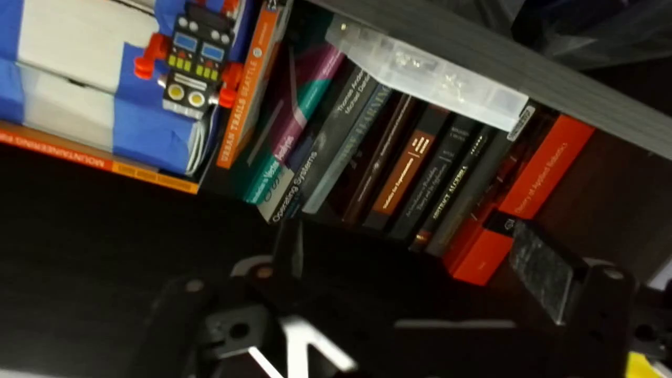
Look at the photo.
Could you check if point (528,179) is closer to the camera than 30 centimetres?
Nope
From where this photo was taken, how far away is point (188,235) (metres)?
Depth: 0.513 metres.
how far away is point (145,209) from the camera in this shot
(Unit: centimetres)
It's 51.7 centimetres away.
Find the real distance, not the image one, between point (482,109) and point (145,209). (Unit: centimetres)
Somewhere around 45.2 centimetres.
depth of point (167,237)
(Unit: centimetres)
Looks like 49.4 centimetres.
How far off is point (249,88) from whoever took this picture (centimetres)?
35.6 centimetres or so.
